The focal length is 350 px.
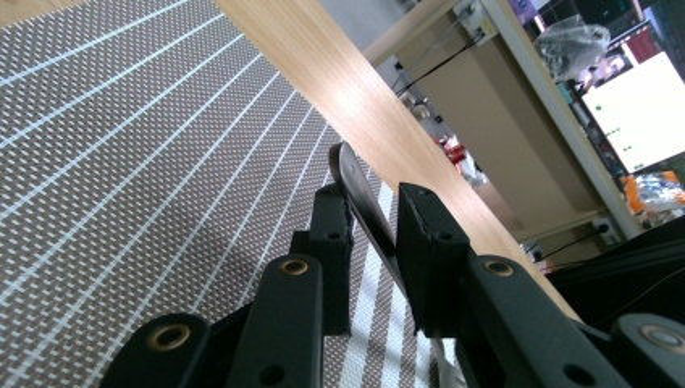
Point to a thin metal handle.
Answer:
[364, 201]

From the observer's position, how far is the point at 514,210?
1771mm

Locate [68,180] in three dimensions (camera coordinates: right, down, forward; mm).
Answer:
(-76, -4, 97)

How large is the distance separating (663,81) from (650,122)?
186 mm

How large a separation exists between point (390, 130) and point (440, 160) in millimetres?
75

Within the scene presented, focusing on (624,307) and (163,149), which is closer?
(163,149)

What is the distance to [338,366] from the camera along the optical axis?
13.5 cm

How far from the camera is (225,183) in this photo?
0.134 m

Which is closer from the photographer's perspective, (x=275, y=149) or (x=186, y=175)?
(x=186, y=175)

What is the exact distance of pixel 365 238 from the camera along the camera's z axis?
0.183m

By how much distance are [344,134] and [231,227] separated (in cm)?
10.8

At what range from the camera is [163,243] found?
0.108 metres

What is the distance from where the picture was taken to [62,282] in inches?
3.40

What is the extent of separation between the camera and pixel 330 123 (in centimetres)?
20.9

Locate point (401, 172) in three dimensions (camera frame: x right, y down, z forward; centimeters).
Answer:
(4.2, -1.6, 24.9)

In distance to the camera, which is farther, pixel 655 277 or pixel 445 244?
pixel 655 277

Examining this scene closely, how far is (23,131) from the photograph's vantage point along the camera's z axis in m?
0.094
